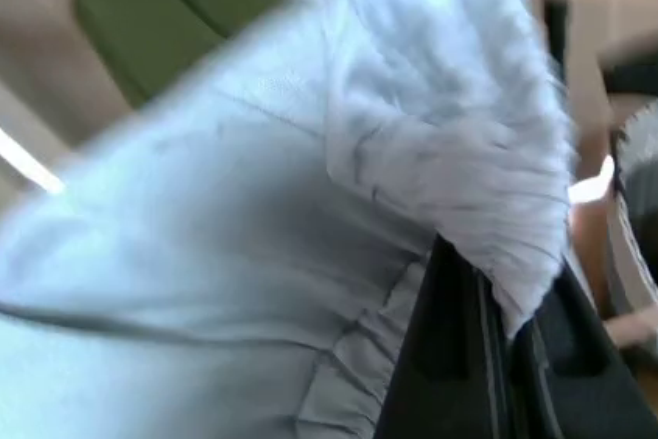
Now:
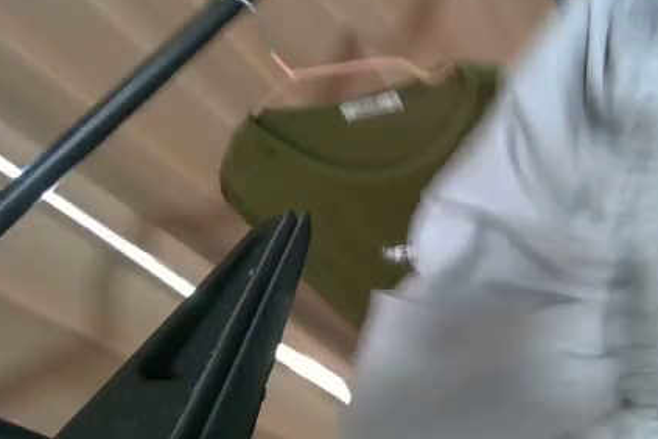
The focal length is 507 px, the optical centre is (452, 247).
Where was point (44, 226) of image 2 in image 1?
out of view
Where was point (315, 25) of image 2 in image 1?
out of view
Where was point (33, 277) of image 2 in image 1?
out of view
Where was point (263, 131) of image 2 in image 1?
out of view
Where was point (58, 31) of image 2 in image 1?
out of view
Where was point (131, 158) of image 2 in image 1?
out of view
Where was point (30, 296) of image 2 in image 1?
out of view
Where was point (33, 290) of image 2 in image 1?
out of view
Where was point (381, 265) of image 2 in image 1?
hidden
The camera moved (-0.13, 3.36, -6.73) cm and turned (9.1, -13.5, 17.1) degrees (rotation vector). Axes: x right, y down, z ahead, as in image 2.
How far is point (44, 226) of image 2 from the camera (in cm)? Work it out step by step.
Same point in image 1: out of view, so can't triangulate
Depth ≈ 49.9 cm
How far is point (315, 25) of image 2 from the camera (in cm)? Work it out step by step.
Same point in image 1: out of view, so can't triangulate
Depth ≈ 60.8 cm
